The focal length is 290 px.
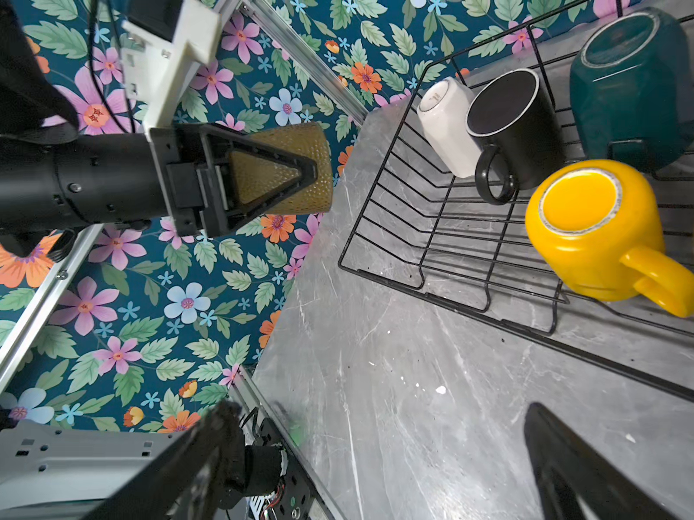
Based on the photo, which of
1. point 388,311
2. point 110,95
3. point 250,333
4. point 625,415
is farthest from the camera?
point 250,333

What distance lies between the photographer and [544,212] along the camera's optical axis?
0.687 ft

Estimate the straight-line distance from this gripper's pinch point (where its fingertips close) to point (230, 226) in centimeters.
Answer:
15.9

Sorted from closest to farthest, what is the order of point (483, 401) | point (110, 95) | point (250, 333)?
point (483, 401)
point (110, 95)
point (250, 333)

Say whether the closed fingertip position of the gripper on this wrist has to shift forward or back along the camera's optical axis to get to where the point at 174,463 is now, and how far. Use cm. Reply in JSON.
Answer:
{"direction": "back", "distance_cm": 2.2}

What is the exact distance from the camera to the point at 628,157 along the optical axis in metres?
0.233

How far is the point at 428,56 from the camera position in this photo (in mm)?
590

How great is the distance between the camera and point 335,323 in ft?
1.832

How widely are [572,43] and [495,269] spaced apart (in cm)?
34.5

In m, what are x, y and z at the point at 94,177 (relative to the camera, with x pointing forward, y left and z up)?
(0.200, 0.158, 0.049)

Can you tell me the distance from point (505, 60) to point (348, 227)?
0.424 meters

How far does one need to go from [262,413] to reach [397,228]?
1.437 feet

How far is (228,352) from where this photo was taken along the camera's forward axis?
2.538ft

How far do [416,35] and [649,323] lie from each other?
0.596m

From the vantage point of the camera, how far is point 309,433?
0.499 metres

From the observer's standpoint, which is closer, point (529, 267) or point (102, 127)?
point (529, 267)

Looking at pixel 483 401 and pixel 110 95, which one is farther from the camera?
pixel 110 95

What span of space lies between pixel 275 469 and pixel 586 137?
0.584 meters

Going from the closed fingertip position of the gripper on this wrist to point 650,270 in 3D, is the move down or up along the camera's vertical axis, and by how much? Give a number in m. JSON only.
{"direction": "up", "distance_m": 0.041}

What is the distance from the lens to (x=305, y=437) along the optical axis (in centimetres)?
50.4

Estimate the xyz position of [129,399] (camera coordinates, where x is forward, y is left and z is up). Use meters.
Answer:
(0.676, 0.452, -0.275)

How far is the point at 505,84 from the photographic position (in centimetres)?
29.1

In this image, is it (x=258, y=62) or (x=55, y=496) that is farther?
(x=258, y=62)

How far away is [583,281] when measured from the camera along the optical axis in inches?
8.30

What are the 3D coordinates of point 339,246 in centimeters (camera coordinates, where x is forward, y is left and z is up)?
(65.5, 1.0, 2.9)

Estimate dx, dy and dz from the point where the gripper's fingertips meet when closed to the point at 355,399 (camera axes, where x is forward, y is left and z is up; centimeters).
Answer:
(35.5, -0.8, -15.1)

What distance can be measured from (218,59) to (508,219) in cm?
70.6
